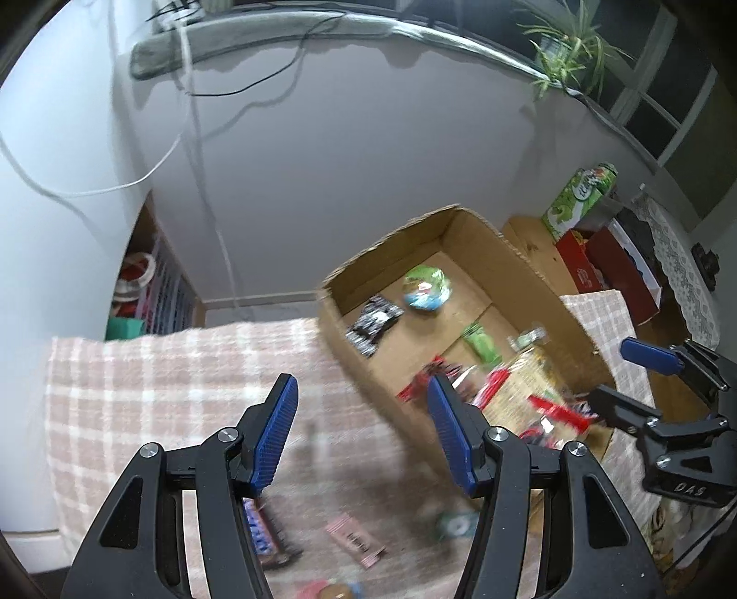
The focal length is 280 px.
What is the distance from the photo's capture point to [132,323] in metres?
0.40

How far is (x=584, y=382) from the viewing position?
21.5cm

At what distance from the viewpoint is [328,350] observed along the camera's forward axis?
223 millimetres

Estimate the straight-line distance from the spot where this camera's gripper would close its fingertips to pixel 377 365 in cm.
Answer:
8.9

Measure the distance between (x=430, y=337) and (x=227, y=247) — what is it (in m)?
0.63

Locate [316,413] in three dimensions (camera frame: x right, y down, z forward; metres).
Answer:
(-0.035, 0.080, 0.199)

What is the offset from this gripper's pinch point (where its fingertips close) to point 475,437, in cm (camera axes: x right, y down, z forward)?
(3.3, 0.4, -5.7)

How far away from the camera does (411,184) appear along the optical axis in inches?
23.94

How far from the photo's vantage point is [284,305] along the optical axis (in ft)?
3.21

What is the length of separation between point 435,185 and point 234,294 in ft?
2.29

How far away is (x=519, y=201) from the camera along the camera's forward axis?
0.70 metres

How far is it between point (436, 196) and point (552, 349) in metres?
0.53

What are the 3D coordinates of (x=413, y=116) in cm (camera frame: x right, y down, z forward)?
(9.6, -36.0, 44.8)

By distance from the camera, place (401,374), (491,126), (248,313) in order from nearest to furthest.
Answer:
(401,374) < (491,126) < (248,313)

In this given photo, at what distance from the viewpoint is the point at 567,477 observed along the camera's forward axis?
0.05 m

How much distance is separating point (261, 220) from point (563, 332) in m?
0.63

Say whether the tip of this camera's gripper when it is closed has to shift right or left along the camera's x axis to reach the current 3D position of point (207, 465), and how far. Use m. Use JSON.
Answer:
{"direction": "left", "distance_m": 0.041}

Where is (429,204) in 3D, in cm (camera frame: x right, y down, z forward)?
(16.9, -25.7, 67.8)

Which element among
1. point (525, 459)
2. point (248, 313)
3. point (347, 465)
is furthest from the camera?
point (248, 313)

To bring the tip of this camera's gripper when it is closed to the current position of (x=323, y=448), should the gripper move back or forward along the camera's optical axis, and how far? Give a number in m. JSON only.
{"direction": "forward", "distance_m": 0.057}

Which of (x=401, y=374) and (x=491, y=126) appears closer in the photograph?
(x=401, y=374)

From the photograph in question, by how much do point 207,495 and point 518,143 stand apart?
748 mm

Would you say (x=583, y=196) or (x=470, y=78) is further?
(x=583, y=196)

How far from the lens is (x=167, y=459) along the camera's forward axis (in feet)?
0.20

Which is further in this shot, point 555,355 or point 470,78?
point 470,78

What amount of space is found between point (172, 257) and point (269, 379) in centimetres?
64.3

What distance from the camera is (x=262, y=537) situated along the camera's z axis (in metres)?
0.13
